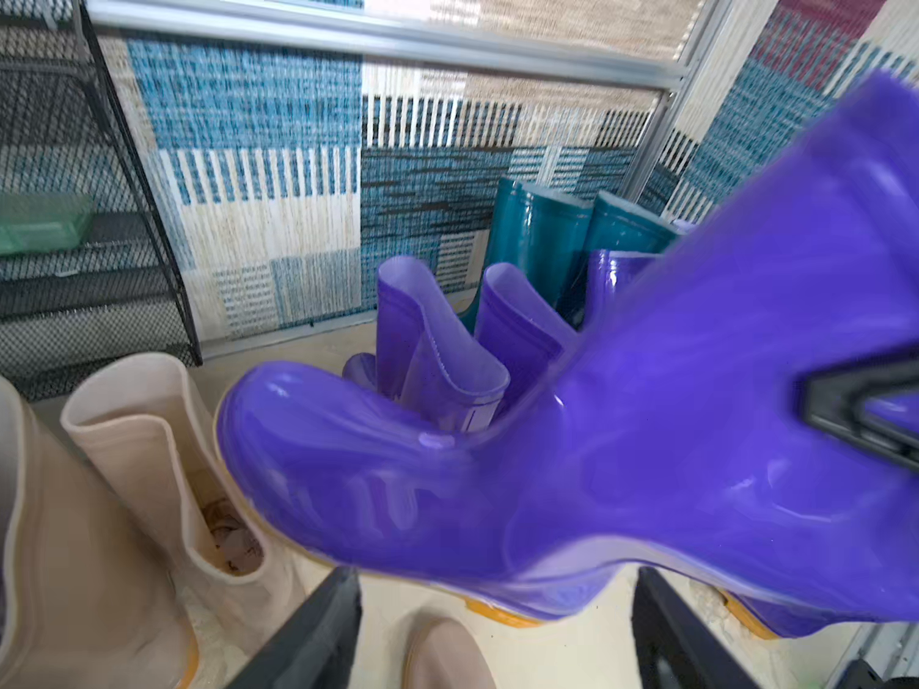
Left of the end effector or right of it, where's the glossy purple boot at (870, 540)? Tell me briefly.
My answer: right.

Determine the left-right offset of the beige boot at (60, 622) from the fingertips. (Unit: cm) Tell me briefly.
Something like 20.8 centimetres to the left.

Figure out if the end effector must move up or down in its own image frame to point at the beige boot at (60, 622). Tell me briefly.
Down from the camera's view.

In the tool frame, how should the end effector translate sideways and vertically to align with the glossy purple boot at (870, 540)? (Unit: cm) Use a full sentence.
Move the gripper 12.2 centimetres to the right and 2.4 centimetres down.

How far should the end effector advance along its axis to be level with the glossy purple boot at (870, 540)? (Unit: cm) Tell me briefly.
3.2 centimetres or so.

